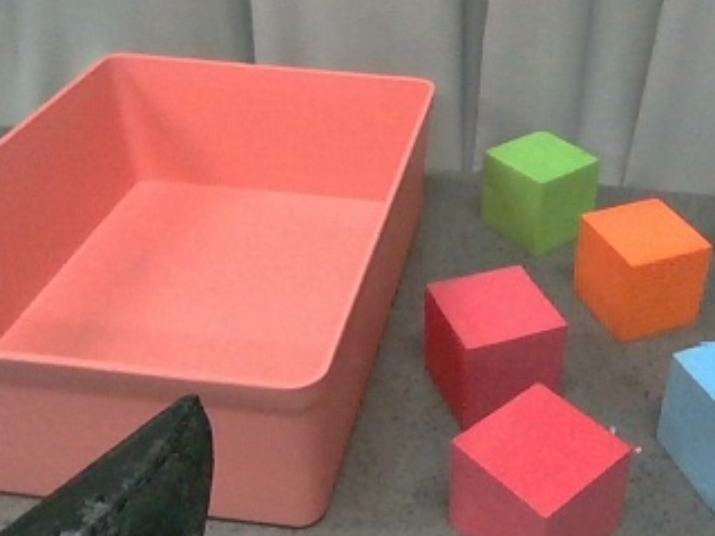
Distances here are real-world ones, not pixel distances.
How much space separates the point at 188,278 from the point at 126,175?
135 mm

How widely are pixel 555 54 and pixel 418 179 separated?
0.526 ft

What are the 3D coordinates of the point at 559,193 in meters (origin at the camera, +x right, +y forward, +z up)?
(0.143, 0.616, 0.053)

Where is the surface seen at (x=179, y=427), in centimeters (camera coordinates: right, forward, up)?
(-1.8, 9.5, -1.6)

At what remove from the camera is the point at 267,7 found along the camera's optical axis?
0.713m

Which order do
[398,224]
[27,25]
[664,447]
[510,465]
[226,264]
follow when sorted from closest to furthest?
[510,465] < [664,447] < [398,224] < [226,264] < [27,25]

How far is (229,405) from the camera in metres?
0.385

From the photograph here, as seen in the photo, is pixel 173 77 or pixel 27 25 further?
pixel 27 25

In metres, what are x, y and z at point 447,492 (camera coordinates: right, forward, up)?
(0.046, 0.450, -0.114)

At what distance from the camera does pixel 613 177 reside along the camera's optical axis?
2.396 feet

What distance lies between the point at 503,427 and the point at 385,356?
146mm

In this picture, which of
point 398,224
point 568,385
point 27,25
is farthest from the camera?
point 27,25

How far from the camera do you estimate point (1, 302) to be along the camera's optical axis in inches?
22.31

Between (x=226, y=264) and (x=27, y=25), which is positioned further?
(x=27, y=25)

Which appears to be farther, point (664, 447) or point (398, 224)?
point (398, 224)

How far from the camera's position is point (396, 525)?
1.428 ft

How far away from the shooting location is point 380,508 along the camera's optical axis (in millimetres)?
445

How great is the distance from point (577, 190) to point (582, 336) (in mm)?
125

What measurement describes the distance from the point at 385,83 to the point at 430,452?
285mm

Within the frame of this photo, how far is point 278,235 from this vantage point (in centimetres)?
65.8

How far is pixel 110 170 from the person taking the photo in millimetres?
687

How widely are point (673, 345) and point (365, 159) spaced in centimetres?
26.9

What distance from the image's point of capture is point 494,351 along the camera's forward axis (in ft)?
1.504
